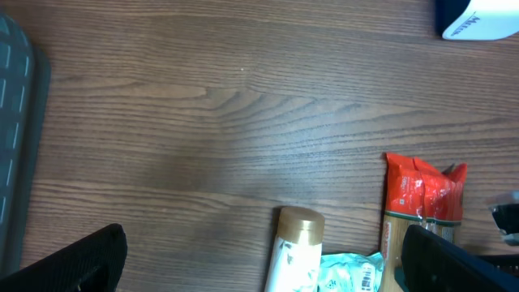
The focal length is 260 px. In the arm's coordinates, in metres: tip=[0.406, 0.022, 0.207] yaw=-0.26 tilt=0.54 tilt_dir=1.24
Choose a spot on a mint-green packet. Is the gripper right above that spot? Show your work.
Mint-green packet: pixel (350, 271)
Where the gripper would land: (251, 190)
Error right in the picture ≈ 0.108 m
Error up in the picture ≈ -0.083 m
Picture right, in the arm's axes = (cos(yaw), sin(yaw)) = (cos(-0.26), sin(-0.26)) = (0.966, -0.257)
Picture up, in the arm's axes = (-sin(yaw), cos(yaw)) = (0.257, 0.966)
Move = error right × picture right + error up × picture up = 0.108 × (0.966, -0.257) + (-0.083) × (0.257, 0.966) = (0.083, -0.108) m
Goal = tip + move = (0.406, 0.022) + (0.083, -0.108) = (0.489, -0.086) m
Distance to move = √(0.083² + (-0.108)²) = 0.136 m
Lined up (within 0.02 m)? 0.136 ≥ 0.02, so no
